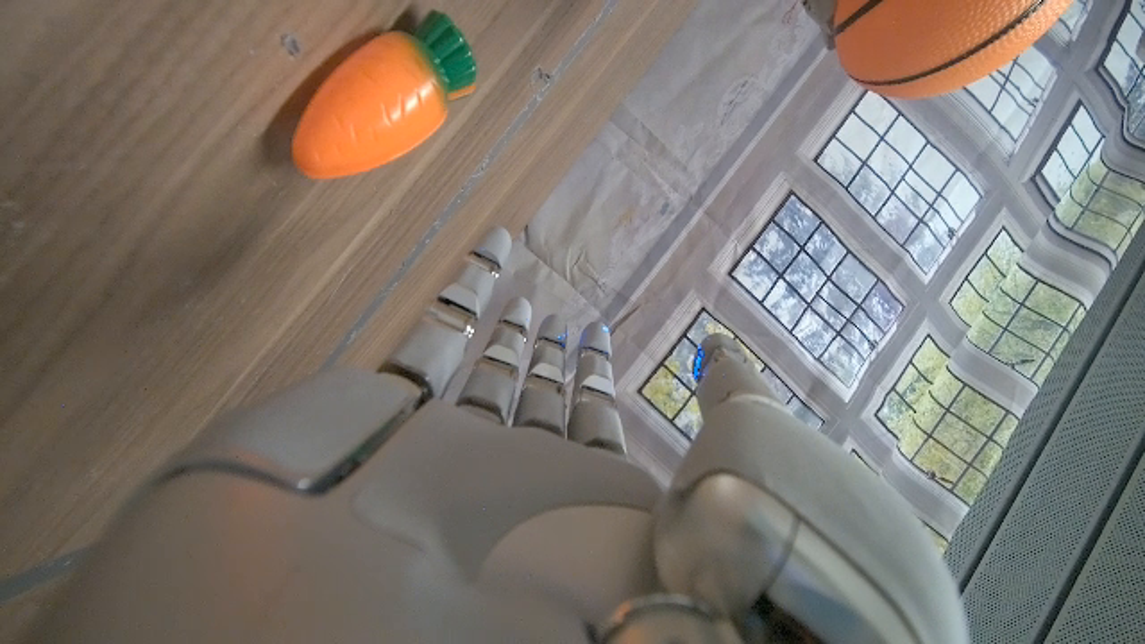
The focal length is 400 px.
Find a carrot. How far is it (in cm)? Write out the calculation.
Position in the image: (376, 110)
Edge pixels: (296, 166), (463, 40)
Size in pixels = √((463 - 296)² + (166 - 40)²) = 209 px
Physical size ≈ 9.1 cm
Distance from the camera = focal length · physical size / size in pixels = 400 · 9.1 / 209 = 17.4 cm
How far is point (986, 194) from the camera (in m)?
0.681
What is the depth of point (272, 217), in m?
0.192
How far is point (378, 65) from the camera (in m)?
0.165
